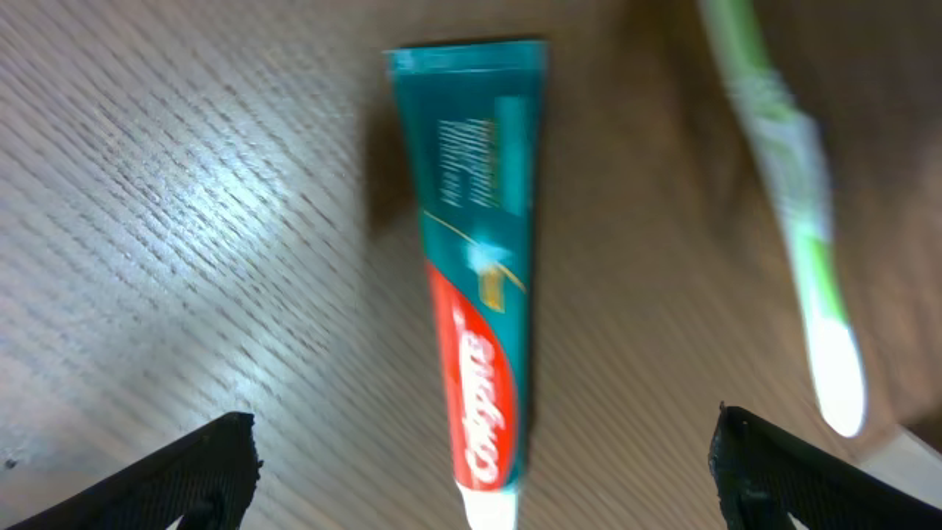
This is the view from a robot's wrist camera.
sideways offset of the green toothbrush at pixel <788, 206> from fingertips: right: 9 cm
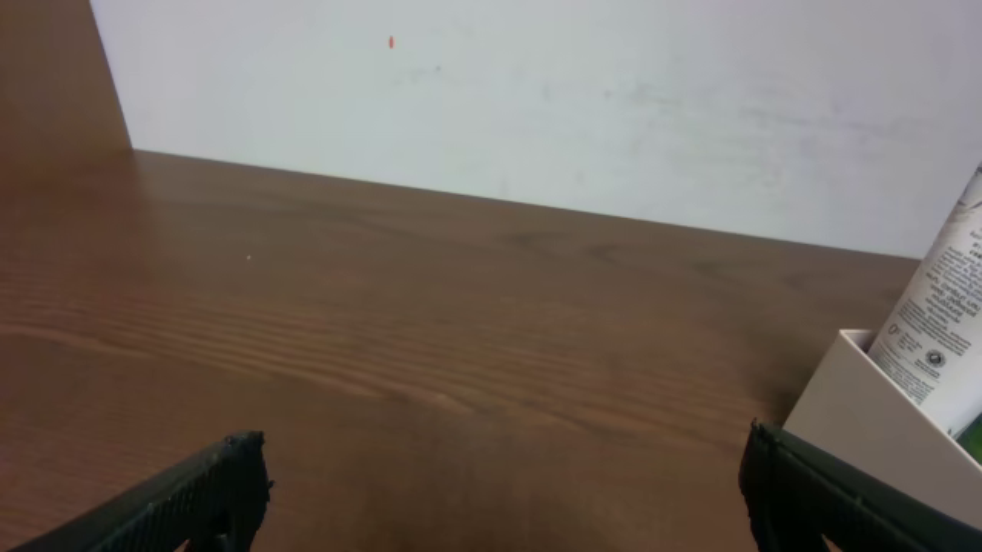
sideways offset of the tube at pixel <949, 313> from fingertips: right: 21 cm
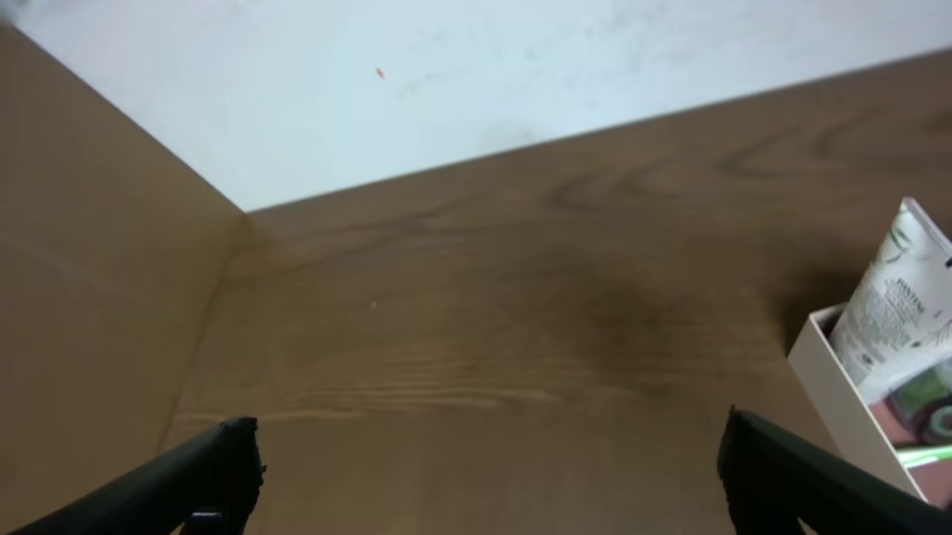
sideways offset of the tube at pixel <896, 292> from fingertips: right: 23 cm
